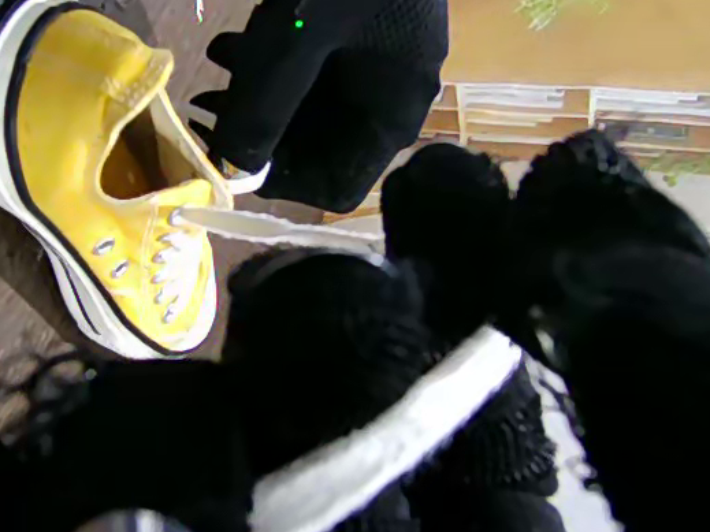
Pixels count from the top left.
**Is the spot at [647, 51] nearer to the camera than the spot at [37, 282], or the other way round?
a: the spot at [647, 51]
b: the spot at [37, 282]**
b

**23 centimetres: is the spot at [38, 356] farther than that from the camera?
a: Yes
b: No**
a

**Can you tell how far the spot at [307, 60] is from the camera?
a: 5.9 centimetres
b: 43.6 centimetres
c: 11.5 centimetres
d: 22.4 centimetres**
d

